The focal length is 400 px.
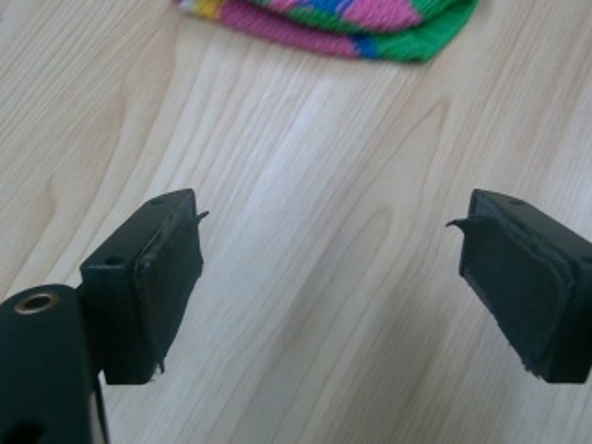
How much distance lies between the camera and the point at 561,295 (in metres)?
0.068

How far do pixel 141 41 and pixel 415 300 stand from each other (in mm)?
170

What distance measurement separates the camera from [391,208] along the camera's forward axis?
14.2 cm

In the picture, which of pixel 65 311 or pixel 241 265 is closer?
pixel 65 311

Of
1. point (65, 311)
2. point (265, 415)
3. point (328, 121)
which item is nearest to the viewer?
point (65, 311)

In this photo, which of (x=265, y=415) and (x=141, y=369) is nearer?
(x=141, y=369)

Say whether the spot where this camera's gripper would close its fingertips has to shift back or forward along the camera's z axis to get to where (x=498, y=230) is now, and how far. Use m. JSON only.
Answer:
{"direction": "back", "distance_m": 0.024}

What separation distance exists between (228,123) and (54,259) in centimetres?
8.8

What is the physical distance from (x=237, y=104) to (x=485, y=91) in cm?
9.8

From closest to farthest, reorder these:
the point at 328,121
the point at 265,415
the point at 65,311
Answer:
the point at 65,311 → the point at 265,415 → the point at 328,121

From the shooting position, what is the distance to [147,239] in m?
0.081

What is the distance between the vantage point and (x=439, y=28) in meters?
0.158

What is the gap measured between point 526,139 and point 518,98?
0.057 ft

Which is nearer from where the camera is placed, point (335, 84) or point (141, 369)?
point (141, 369)

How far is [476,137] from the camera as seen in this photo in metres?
0.145

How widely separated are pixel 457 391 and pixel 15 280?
0.546 feet

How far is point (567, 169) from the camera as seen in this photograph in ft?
0.446

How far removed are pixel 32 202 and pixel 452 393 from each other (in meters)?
0.177

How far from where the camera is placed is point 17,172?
6.97 inches

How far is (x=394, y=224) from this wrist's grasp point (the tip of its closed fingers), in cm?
3.6

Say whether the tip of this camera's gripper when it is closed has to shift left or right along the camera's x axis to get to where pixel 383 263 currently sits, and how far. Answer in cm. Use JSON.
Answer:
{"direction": "right", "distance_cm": 1.8}

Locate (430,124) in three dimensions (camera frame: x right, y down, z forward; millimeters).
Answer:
(50, -37, 150)

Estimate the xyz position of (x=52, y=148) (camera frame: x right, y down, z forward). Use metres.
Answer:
(-0.107, -0.032, 0.178)

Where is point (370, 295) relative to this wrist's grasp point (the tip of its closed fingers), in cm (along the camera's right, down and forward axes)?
(1.3, 2.2, 2.2)

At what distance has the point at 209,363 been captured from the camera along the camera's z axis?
13.5 cm

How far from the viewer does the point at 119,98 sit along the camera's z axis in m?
0.181

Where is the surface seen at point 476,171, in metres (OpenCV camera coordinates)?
(0.064, -0.018, 0.141)
